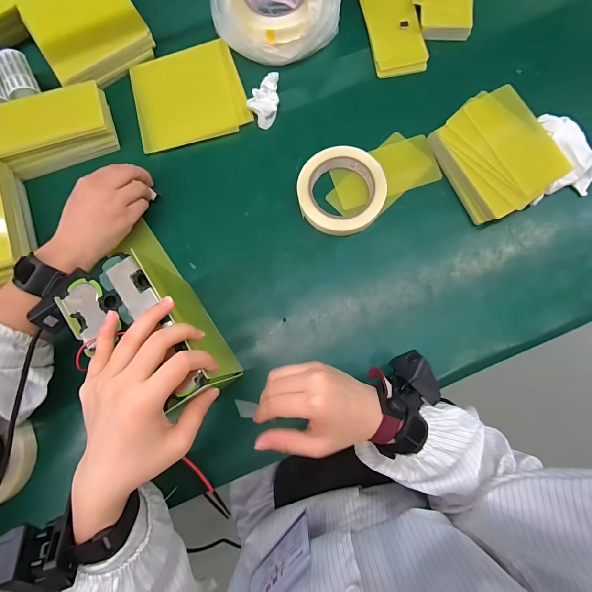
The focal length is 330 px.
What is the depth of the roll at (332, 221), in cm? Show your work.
Endpoints: (296, 189), (387, 189)
Real size ≈ 11.8 cm
Size in pixels = 387 − 296 = 91 px
Depth = focal length × real size ÷ size in pixels = 330 × 11.8 ÷ 91 = 42.8 cm
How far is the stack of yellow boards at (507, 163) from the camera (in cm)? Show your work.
Endpoints: (460, 107), (531, 203)
Real size ≈ 15.1 cm
Size in pixels = √((531 − 460)² + (203 − 107)²) = 119 px
Depth = focal length × real size ÷ size in pixels = 330 × 15.1 ÷ 119 = 41.9 cm
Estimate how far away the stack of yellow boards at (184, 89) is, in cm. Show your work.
Endpoints: (136, 114), (241, 81)
Real size ≈ 15.7 cm
Size in pixels = √((241 − 136)² + (114 − 81)²) = 110 px
Depth = focal length × real size ÷ size in pixels = 330 × 15.7 ÷ 110 = 47.1 cm
